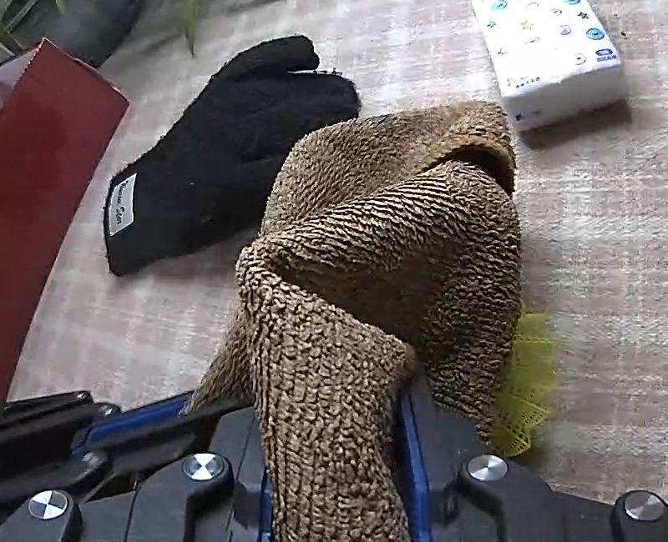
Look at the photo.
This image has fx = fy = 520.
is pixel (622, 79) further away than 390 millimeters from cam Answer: no
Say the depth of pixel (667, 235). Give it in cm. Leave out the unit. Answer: 16.3
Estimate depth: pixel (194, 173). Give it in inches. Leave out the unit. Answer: 10.0
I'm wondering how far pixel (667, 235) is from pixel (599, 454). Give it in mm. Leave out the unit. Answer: 83
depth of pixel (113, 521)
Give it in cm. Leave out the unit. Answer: 7.2
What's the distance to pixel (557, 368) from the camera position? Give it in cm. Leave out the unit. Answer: 17.0
